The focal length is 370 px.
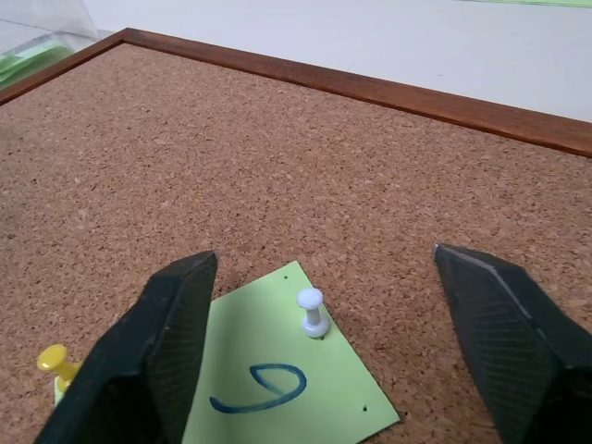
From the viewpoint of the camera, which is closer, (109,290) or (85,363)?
(85,363)

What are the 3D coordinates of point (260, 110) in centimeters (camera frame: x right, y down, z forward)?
(-1.5, -5.5, 18.0)

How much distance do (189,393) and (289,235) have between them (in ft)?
0.196

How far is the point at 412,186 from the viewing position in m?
0.131

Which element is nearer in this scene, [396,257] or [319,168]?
[396,257]

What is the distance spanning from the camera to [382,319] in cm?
10.0

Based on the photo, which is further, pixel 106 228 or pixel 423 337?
pixel 106 228

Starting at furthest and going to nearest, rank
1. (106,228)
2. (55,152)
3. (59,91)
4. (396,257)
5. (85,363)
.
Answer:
(59,91) → (55,152) → (106,228) → (396,257) → (85,363)

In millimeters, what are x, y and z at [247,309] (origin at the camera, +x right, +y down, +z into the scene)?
(-13, 26, 108)

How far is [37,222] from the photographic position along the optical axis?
0.149 m

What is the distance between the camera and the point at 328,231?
0.123 m

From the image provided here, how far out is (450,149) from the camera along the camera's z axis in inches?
5.53

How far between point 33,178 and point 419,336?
0.181 m

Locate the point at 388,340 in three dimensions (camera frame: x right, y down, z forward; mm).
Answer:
(26, 31, 96)

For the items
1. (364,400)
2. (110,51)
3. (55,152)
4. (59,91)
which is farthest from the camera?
(110,51)

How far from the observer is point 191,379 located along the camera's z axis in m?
0.083

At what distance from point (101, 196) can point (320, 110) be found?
10.5 cm

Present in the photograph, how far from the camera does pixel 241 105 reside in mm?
186

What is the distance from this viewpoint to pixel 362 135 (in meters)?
0.155

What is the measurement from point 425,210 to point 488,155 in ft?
0.123

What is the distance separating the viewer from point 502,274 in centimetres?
7.5

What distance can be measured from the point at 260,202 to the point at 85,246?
0.221ft

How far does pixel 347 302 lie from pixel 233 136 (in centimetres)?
9.9
